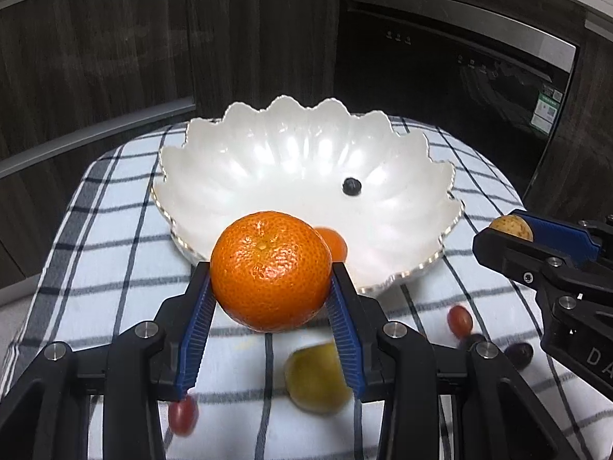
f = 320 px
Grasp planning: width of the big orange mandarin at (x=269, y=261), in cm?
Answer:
4.1 cm
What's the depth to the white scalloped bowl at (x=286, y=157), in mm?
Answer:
391 mm
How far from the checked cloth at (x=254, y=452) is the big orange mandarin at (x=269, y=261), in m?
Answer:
0.151 m
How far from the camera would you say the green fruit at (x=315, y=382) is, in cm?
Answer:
15.7 cm
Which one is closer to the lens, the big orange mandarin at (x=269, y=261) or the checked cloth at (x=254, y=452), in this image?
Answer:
the big orange mandarin
